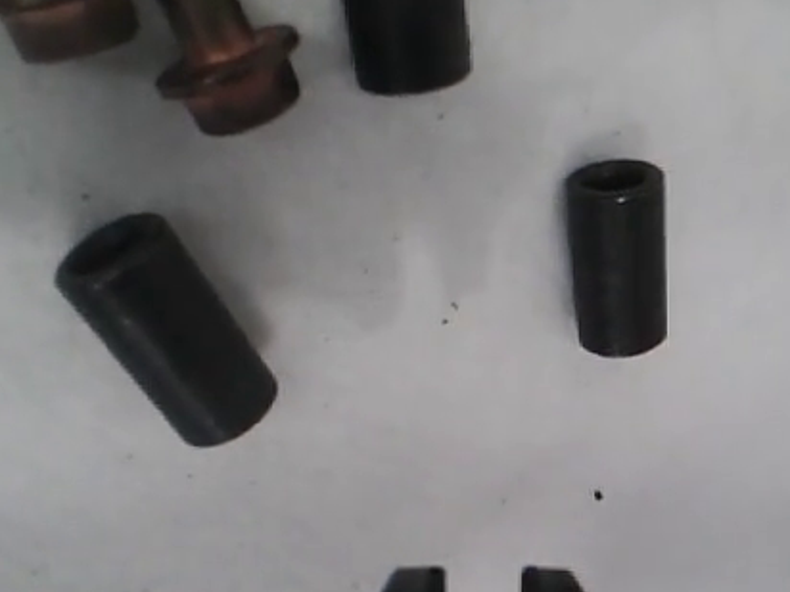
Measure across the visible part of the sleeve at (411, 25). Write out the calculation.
Real span: about 1.7 cm
Edge pixels: (347, 32), (467, 19)
Span in the image = sqrt((467 - 347)^2 + (32 - 19)^2) = 121 px
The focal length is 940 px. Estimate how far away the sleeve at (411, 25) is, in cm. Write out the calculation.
Depth = focal length * real span / span in the image = 940 * 1.7 / 121 = 13.2 cm
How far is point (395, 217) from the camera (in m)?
0.160
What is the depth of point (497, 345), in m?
0.183
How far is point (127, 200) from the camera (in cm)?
14.0
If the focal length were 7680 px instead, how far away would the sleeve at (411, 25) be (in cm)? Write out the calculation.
Depth = focal length * real span / span in the image = 7680 * 1.7 / 121 = 107.9 cm
